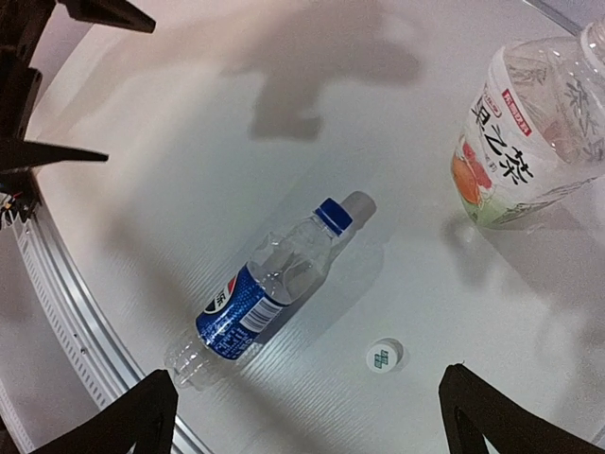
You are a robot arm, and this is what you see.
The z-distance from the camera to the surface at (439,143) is 300 mm.
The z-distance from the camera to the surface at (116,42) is 476 mm.
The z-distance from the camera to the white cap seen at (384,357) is 273 mm.
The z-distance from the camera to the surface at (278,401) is 302 mm.
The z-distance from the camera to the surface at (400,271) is 292 mm.
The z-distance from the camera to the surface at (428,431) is 259 mm.
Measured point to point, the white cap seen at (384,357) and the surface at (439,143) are 215 mm apart.
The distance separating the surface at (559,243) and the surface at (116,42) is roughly 749 mm.
